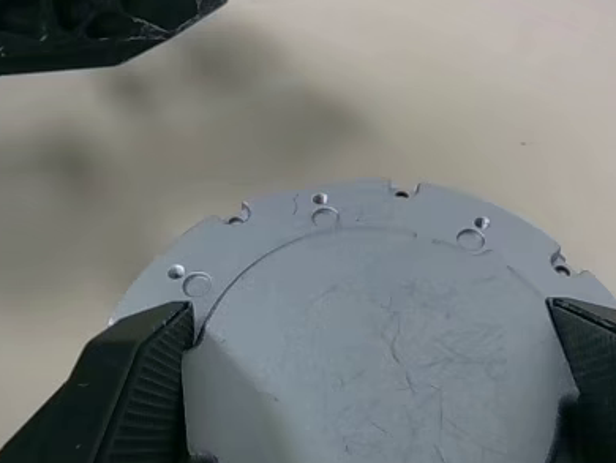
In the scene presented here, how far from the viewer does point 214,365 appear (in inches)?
3.58

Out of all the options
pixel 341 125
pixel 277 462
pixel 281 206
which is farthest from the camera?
pixel 341 125

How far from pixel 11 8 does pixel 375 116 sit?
10.4 cm

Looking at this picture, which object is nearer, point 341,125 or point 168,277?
point 168,277

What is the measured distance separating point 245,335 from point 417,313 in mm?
26

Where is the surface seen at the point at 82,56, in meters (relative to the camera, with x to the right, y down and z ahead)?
(-0.047, -0.037, 0.131)

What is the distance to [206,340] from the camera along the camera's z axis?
0.09 m

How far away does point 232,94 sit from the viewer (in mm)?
199

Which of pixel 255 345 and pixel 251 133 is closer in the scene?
pixel 255 345

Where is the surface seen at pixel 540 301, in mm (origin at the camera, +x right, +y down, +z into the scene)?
(37, 11, 98)

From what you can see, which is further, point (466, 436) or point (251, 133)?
point (251, 133)

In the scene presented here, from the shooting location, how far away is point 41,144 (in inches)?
7.53

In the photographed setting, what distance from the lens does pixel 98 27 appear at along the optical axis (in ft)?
0.42

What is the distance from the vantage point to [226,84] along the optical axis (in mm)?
202

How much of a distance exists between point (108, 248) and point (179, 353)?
88 mm

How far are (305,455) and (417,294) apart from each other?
0.03m

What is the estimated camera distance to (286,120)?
19.2 centimetres

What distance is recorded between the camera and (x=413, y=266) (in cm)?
10.1

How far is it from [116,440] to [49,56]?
9.4cm

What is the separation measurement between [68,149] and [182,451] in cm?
13.0

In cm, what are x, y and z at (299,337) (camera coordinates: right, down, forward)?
(-0.1, 1.6, 9.3)

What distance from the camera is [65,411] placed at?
0.07 metres

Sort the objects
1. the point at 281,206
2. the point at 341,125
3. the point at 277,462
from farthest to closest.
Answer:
the point at 341,125 → the point at 281,206 → the point at 277,462
